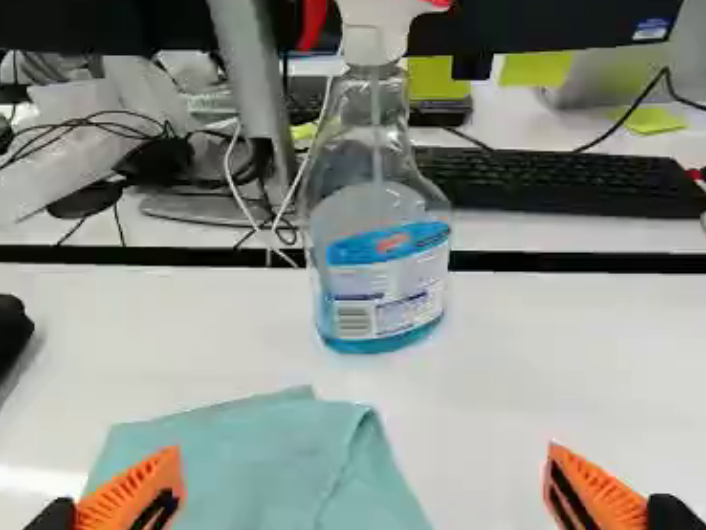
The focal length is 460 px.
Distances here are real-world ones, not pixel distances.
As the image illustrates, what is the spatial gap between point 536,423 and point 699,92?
64.1 cm

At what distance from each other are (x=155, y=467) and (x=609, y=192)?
0.513m

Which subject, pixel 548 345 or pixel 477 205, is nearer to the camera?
pixel 548 345

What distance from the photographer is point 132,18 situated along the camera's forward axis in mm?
455

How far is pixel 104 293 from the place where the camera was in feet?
1.513

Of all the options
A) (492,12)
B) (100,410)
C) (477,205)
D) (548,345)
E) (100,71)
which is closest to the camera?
(100,410)

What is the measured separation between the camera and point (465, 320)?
409mm

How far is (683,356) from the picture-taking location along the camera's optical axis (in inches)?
14.24

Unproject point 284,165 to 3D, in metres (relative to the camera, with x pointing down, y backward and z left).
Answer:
(-0.102, -0.519, 0.073)

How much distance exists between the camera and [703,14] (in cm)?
63.3

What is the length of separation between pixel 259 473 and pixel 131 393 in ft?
0.502

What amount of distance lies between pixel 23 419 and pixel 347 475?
26.8 cm

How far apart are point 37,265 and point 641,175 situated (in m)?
0.667

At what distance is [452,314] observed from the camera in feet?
1.358

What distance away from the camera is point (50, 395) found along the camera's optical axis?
0.364 meters

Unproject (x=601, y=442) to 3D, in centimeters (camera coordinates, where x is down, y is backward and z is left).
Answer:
(12.5, -30.3, -17.7)

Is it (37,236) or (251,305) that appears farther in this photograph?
(37,236)

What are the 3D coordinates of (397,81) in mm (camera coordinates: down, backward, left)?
(-99, -278, -25)

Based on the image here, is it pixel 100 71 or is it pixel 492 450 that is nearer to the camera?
pixel 492 450

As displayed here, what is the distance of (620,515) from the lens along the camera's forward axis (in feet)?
0.395

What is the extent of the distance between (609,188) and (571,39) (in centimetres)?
15.0

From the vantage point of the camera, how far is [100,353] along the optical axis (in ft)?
1.308

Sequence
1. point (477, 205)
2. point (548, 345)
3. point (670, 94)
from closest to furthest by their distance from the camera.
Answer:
point (548, 345), point (477, 205), point (670, 94)
